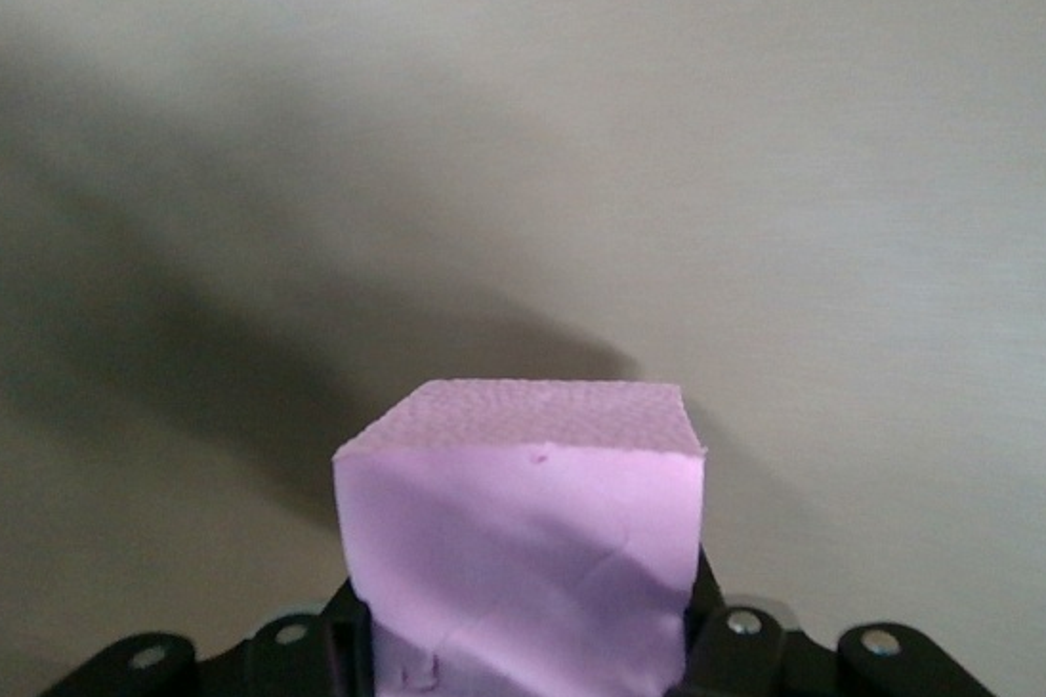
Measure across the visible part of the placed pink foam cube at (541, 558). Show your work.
True size: about 5.7 cm
Edges: (348, 558), (695, 558)
Size in the image = 695 - 348 = 347 px
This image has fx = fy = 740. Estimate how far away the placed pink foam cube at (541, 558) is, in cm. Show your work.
Depth = focal length * true size / size in the image = 740 * 5.7 / 347 = 12.2 cm
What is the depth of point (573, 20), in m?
0.19
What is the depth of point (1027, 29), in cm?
18.4
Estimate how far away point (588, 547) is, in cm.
11.8
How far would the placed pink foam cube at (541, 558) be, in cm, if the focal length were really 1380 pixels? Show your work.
Depth = focal length * true size / size in the image = 1380 * 5.7 / 347 = 22.7 cm
